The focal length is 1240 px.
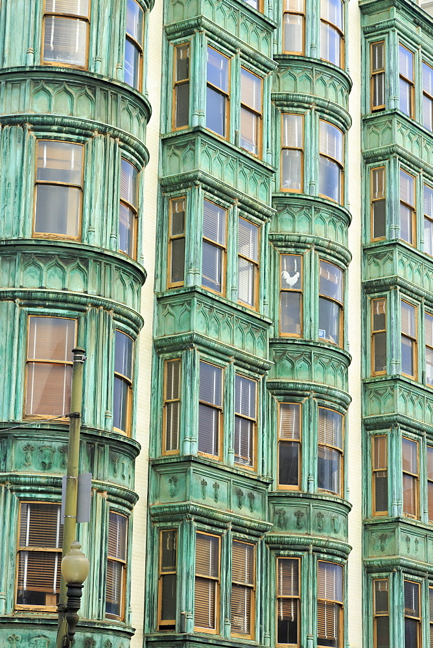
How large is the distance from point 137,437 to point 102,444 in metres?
2.94

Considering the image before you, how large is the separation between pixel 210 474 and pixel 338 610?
20.6 feet

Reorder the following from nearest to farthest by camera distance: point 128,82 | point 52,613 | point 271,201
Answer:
1. point 52,613
2. point 128,82
3. point 271,201

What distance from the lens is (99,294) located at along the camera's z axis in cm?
2516

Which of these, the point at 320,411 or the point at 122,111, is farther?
the point at 320,411

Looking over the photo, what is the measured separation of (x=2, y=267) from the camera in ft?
81.8

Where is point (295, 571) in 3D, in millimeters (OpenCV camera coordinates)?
(1946, 6061, 30453)

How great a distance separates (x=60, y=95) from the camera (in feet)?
84.9

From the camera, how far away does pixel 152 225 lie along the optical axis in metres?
29.0

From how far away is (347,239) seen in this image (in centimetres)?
3447

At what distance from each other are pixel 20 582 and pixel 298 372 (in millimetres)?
11078

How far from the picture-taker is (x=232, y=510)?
2822cm

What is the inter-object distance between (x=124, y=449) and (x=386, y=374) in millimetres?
12200

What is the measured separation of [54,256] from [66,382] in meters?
2.56

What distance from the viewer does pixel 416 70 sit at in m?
39.2

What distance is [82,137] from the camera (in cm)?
2577

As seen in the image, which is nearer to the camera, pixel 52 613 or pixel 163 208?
pixel 52 613

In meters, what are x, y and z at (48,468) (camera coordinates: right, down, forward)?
(-3.19, 2.75, 23.66)

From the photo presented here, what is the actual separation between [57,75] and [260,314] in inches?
311

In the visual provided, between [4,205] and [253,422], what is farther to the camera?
[253,422]

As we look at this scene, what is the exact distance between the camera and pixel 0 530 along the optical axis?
2312 cm

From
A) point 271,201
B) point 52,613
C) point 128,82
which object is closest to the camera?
point 52,613

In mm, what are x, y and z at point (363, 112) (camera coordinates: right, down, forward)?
(4499, -6457, 37906)
